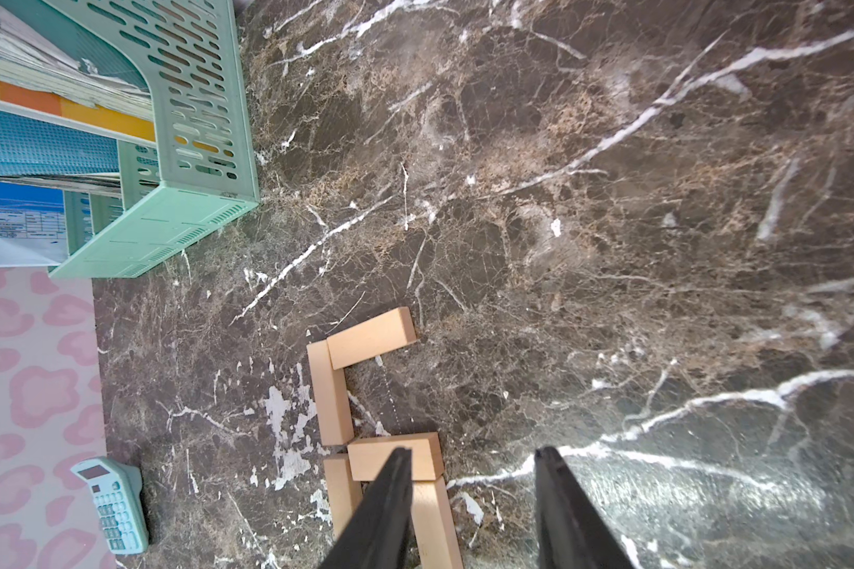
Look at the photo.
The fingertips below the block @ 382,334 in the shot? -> Yes
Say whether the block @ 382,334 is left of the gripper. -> Yes
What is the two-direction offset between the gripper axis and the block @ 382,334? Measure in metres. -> 0.076 m to the left, then 0.090 m down
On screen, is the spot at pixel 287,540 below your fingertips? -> Yes
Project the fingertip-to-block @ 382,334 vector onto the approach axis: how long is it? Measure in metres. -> 0.178 m
